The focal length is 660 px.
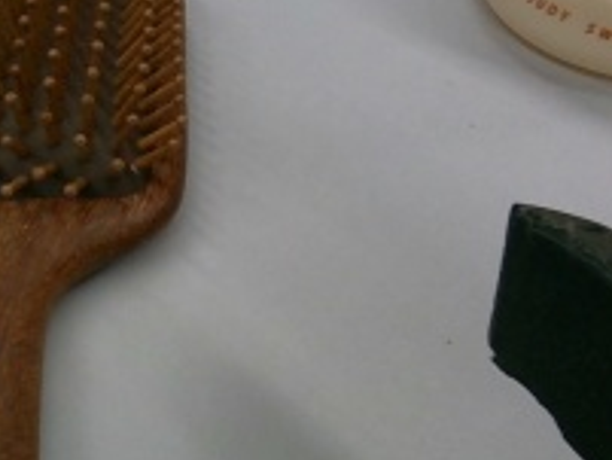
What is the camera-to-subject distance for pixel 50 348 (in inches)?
6.01

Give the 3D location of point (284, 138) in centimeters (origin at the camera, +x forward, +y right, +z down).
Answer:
(20.5, -0.7, -2.8)

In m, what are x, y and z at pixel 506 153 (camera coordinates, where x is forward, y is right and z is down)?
(0.213, 0.059, -0.023)

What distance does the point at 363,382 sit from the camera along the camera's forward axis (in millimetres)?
161

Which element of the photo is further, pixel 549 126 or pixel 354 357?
pixel 549 126

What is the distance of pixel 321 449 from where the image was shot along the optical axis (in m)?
0.150

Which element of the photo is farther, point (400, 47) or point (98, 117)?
point (400, 47)

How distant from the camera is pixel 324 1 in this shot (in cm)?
25.1

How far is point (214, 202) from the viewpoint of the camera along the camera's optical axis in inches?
7.34

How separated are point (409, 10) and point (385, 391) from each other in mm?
152

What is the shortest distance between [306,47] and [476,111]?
6.0cm

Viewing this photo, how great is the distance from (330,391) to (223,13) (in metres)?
0.147

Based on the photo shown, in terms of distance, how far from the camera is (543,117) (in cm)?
22.5

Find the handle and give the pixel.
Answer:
(13, 336)

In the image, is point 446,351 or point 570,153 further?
point 570,153

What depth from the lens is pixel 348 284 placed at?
0.177 meters

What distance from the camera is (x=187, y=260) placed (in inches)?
6.83
